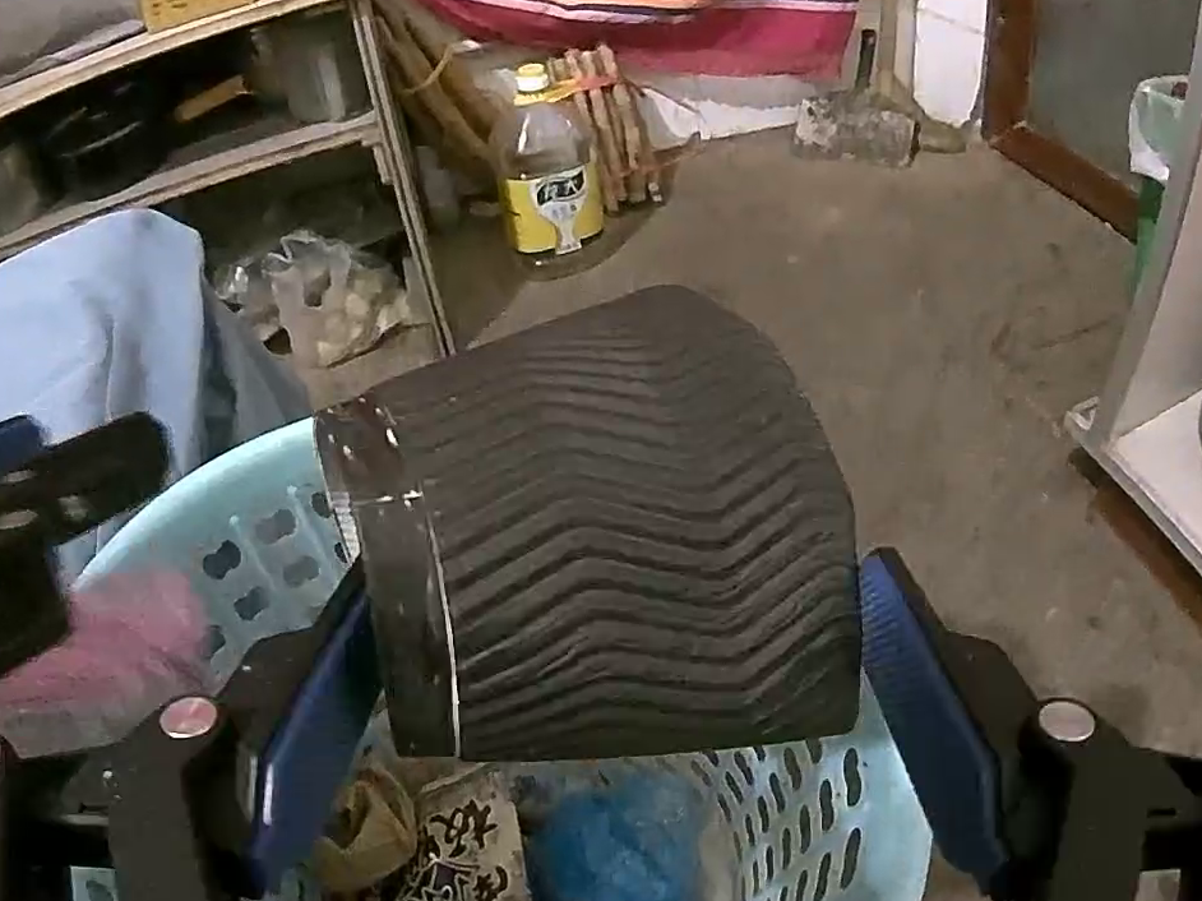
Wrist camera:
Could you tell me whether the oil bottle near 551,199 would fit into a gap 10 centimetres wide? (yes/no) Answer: No
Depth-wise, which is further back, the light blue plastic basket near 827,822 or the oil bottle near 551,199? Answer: oil bottle
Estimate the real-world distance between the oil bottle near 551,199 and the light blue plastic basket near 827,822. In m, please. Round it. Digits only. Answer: 1.08
